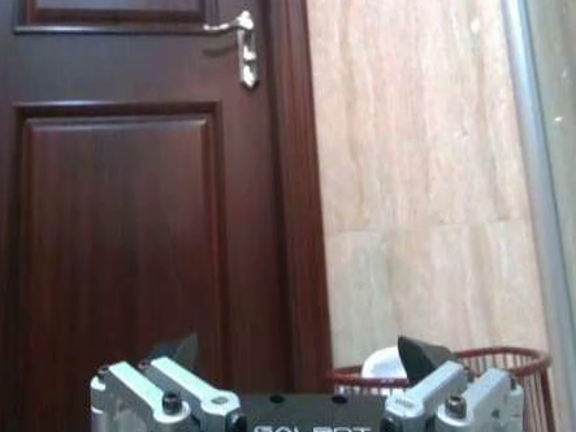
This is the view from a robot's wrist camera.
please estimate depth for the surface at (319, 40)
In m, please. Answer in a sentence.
The distance between the lens and the surface at (319, 40) is 0.950 m.

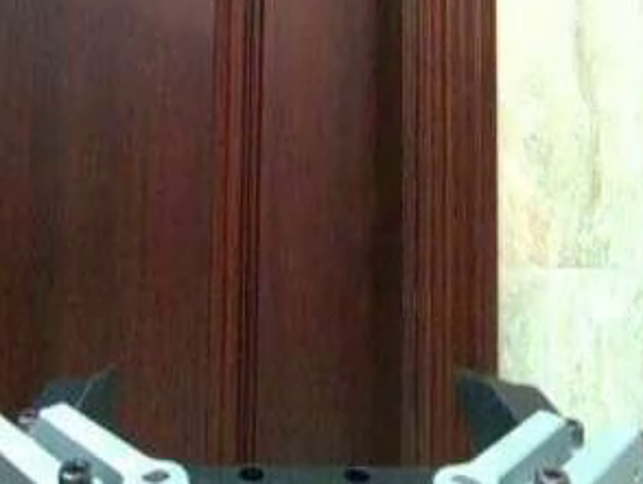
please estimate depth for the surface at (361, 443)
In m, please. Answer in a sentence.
The distance between the lens and the surface at (361, 443) is 0.712 m.

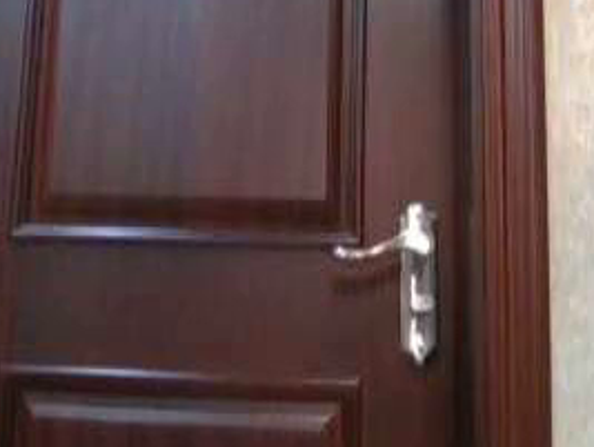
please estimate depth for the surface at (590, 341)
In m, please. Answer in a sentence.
The distance between the lens and the surface at (590, 341) is 0.785 m.

